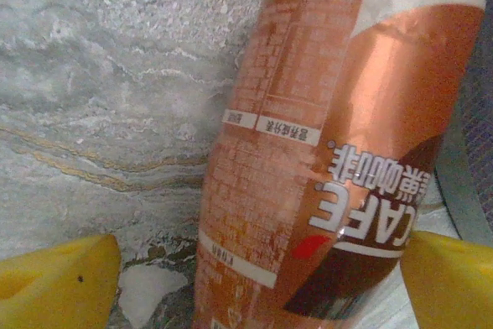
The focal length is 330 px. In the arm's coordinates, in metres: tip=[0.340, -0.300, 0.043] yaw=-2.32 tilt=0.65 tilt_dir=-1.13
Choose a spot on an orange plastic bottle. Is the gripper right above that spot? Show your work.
Orange plastic bottle: pixel (343, 136)
Going straight down, the gripper lands at: (258, 251)
Gap right in the image ≈ 0.009 m
Gap up in the image ≈ 0.029 m
Image right, in the arm's axes = (cos(yaw), sin(yaw)) = (cos(-2.32), sin(-2.32)) = (-0.681, -0.732)
Image up, in the arm's axes = (-sin(yaw), cos(yaw)) = (0.732, -0.681)
Move = gap right × image right + gap up × image up = 0.009 × (-0.681, -0.732) + 0.029 × (0.732, -0.681) = (0.015, -0.026) m
Goal = tip + move = (0.340, -0.300) + (0.015, -0.026) = (0.355, -0.326) m
Length of the move = √(0.015² + (-0.026)²) = 0.030 m
Lined up (within 0.02 m)? 0.030 ≥ 0.02, so no
